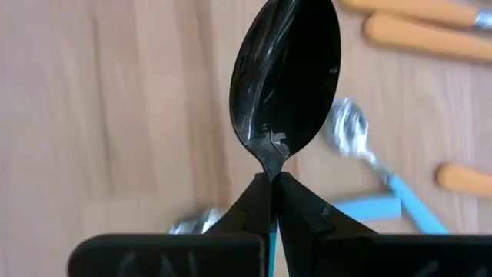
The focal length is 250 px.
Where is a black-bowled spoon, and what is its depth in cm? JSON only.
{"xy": [284, 81], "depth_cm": 10.2}
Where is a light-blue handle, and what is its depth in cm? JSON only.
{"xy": [429, 225], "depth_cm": 17.8}
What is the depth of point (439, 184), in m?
0.18
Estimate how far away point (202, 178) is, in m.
0.16
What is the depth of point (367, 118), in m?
0.17
